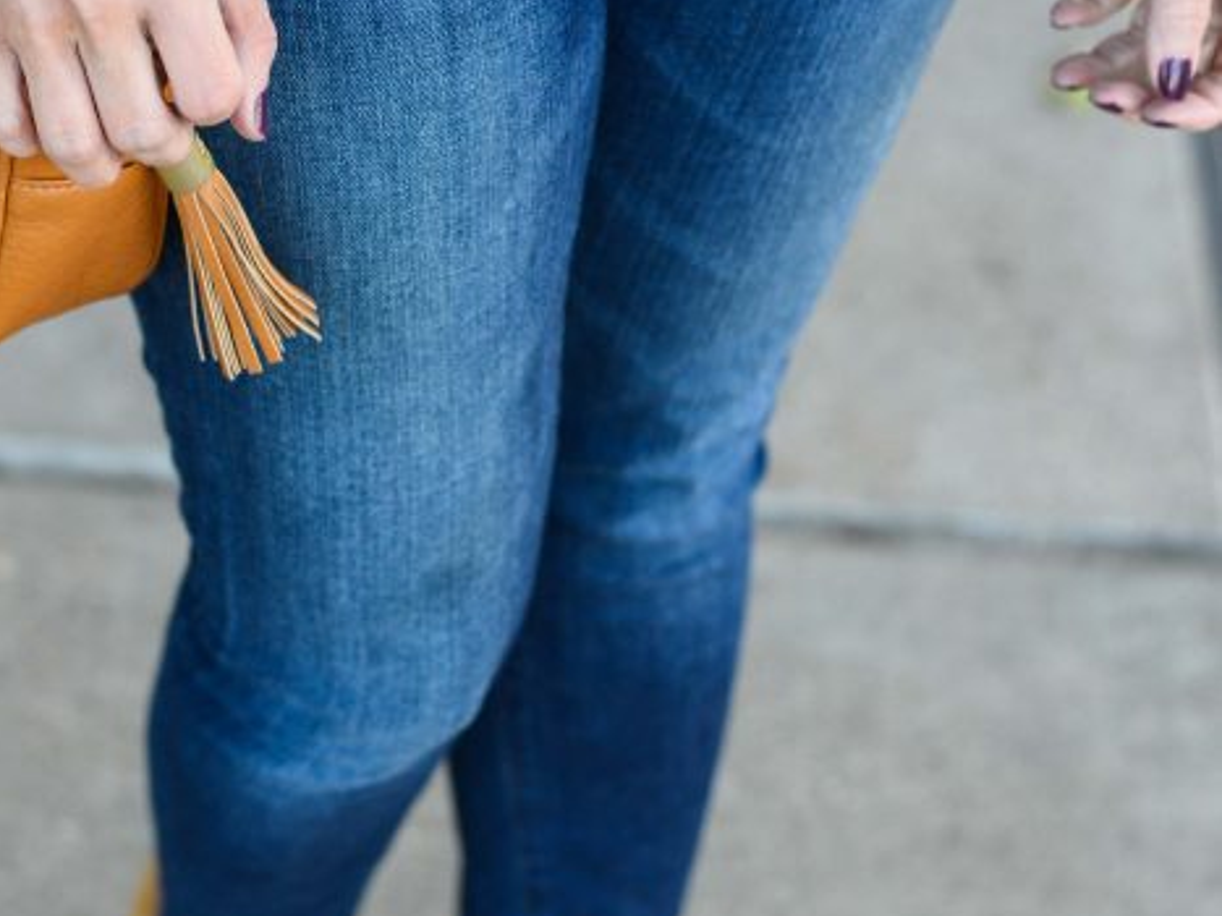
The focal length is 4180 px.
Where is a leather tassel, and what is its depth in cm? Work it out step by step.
Pixel: (231, 270)
Opposite edges: (187, 153), (265, 359)
Size in pixels = √((265 - 187)² + (359 - 153)²) = 220 px
True size ≈ 7.4 cm
Depth = focal length × true size / size in pixels = 4180 × 7.4 / 220 = 140.6 cm
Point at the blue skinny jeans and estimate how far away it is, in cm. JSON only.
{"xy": [548, 134], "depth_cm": 144.9}
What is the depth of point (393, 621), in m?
1.54
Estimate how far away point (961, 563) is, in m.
2.28
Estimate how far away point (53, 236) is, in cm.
139.1
